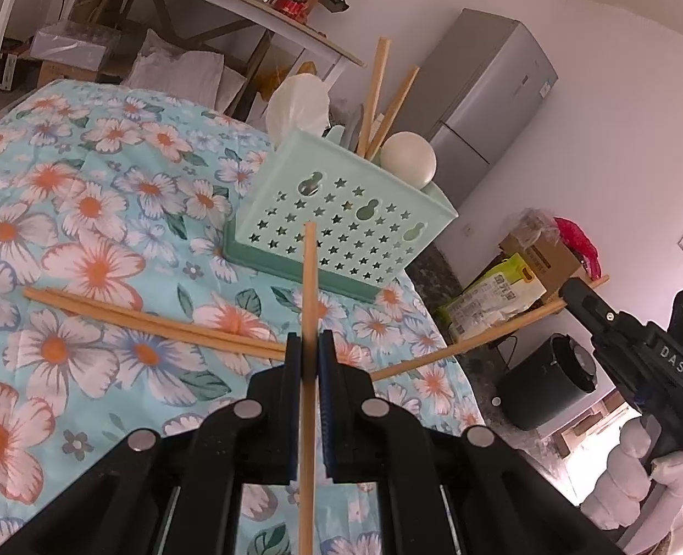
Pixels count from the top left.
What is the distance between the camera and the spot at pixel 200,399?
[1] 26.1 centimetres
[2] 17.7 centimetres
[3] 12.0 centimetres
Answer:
2
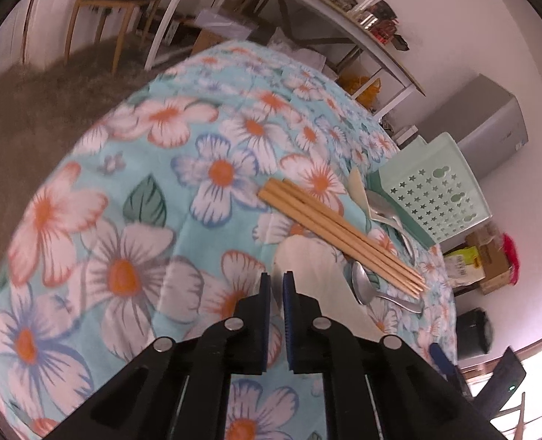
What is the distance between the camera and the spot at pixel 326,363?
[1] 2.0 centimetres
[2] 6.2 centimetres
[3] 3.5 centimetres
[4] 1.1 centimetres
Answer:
2
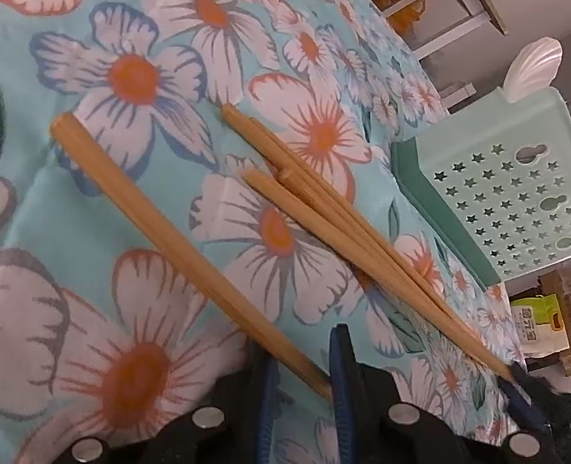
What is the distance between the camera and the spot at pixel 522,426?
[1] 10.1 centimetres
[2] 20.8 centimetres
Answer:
2
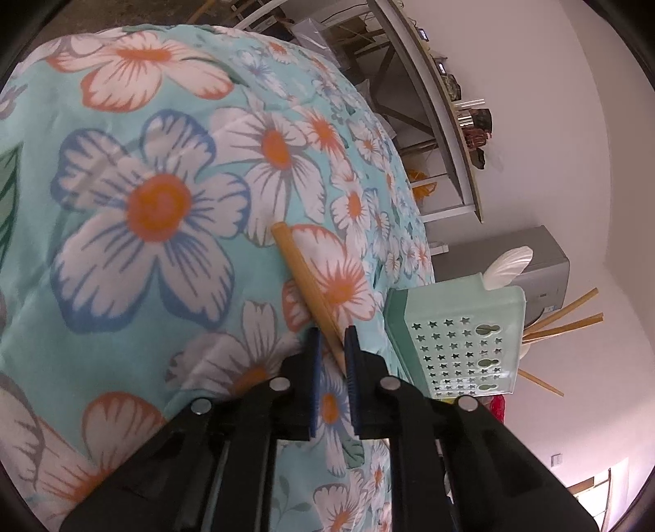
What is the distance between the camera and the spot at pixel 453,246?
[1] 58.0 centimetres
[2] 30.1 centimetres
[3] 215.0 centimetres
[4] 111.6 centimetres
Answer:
3
